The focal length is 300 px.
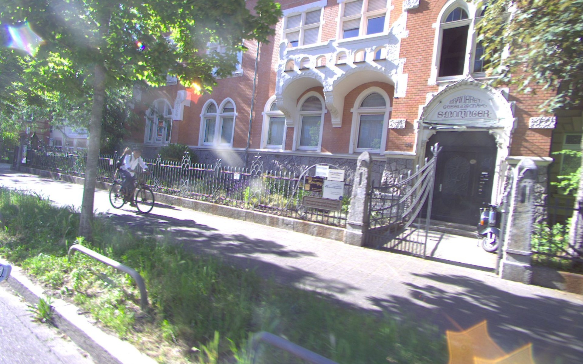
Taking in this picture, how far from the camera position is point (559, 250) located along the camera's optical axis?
5.32 metres

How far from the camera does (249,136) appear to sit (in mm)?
15833

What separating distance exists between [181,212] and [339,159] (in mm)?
7171

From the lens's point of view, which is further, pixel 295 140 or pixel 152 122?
pixel 152 122

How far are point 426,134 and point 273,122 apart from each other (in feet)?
26.3

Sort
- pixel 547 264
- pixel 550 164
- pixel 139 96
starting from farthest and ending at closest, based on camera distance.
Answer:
pixel 139 96 → pixel 550 164 → pixel 547 264

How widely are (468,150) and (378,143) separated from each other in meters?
3.64

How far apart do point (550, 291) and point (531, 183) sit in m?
1.60

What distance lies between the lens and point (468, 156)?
985 centimetres

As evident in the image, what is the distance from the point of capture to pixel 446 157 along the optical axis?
10.2 m

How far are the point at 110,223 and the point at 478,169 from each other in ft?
34.2

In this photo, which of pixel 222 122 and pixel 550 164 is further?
pixel 222 122

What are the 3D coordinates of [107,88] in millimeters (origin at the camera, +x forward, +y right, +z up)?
(4884, -3029, 1599)

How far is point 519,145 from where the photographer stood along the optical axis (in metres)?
8.75

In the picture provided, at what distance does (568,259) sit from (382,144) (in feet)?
26.8

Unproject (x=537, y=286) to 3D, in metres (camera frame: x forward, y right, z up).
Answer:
(4.67, 3.81, -1.45)

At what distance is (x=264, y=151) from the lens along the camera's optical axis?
1531 cm

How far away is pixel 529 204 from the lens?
4.82 m

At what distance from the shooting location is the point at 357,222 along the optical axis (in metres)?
6.35

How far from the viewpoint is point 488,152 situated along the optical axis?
9512 millimetres

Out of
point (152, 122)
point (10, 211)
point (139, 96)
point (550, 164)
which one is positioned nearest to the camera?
point (10, 211)

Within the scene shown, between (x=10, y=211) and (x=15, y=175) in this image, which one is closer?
(x=10, y=211)

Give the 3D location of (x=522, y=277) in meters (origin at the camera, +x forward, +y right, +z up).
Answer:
(4.81, 3.69, -1.34)
